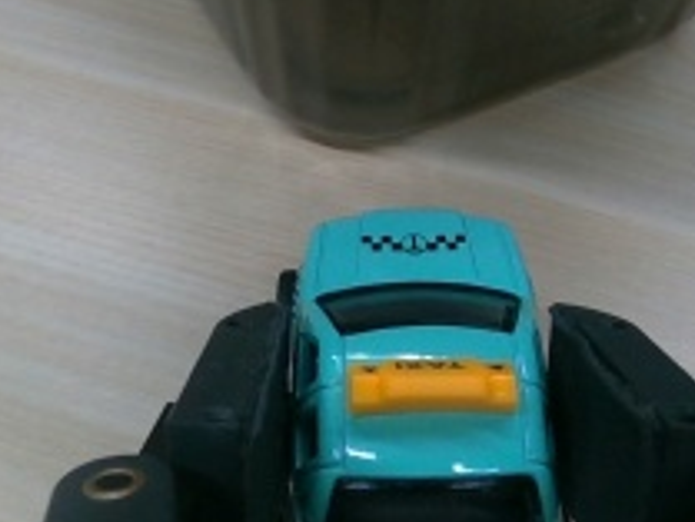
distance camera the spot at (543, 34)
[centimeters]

The spot at (543, 34) sits about 16.6 centimeters away.

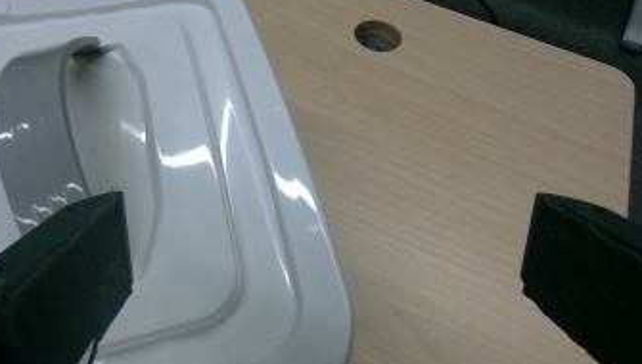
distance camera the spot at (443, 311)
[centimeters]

The spot at (443, 311) sits about 28.6 centimeters away.

